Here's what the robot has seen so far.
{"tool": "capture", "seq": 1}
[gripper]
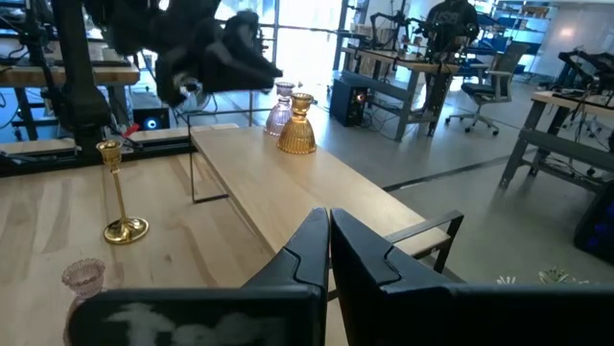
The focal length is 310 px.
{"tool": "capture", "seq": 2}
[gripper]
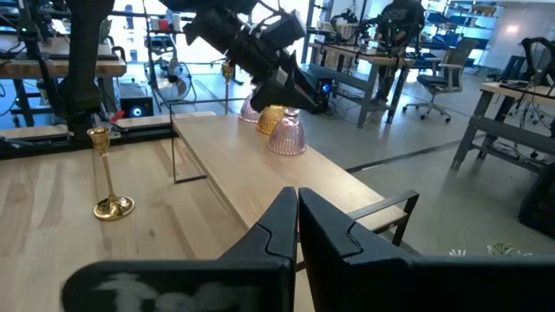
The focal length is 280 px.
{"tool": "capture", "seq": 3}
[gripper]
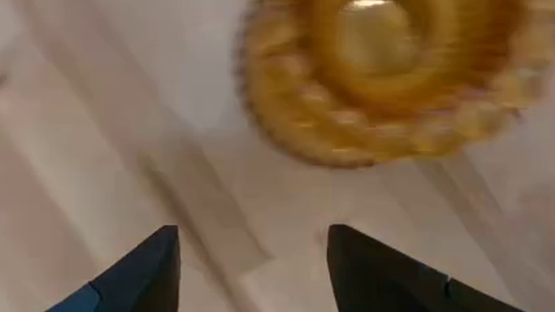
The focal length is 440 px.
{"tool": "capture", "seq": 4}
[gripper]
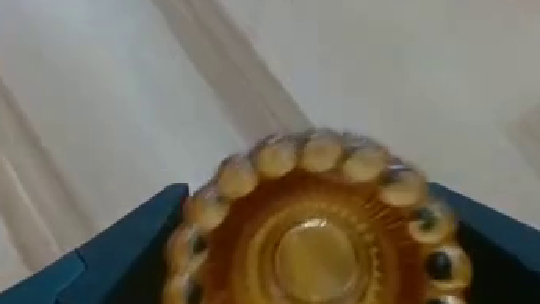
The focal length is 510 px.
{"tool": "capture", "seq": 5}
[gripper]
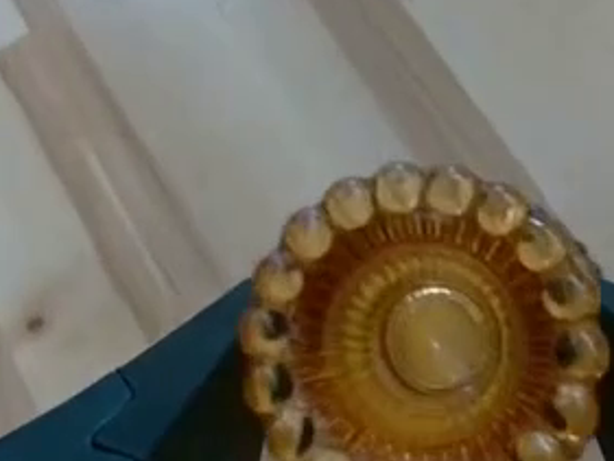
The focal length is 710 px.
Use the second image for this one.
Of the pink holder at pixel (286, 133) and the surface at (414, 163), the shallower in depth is the pink holder at pixel (286, 133).
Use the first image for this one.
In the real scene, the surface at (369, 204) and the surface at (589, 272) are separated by 2234 mm, point to point.
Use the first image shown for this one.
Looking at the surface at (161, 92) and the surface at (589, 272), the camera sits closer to the surface at (161, 92).
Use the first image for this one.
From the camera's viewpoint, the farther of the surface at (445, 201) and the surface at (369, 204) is the surface at (445, 201).
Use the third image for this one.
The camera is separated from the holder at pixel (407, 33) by 140 mm.
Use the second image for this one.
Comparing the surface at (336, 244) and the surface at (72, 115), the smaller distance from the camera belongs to the surface at (336, 244).
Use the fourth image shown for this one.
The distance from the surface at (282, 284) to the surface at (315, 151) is 26 mm.
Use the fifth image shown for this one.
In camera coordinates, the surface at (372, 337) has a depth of 93 mm.
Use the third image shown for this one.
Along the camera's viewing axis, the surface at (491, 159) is 144 mm out.
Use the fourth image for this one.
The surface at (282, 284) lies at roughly 90 mm from the camera.
